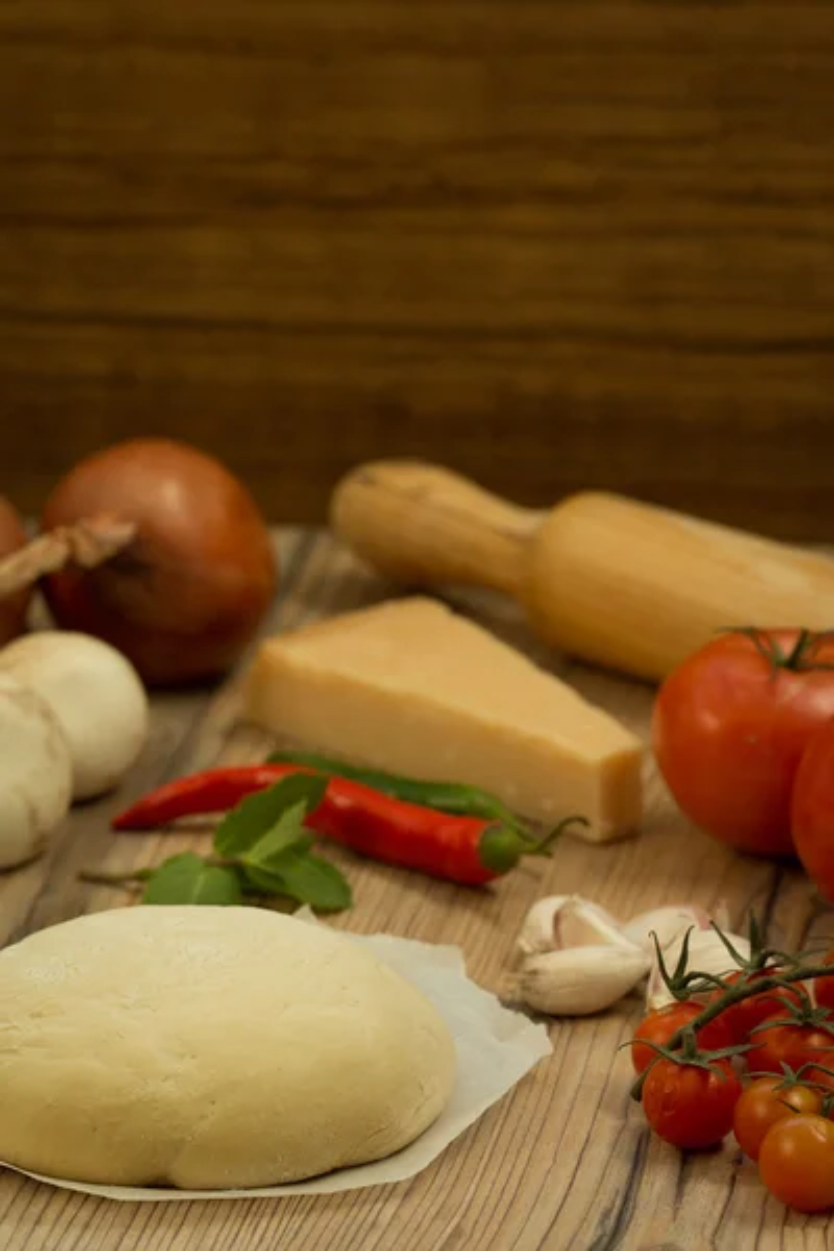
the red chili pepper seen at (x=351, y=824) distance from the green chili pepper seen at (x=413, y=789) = 0.025 m
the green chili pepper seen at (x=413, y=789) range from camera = 0.889 m
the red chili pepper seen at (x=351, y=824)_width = 0.017 m
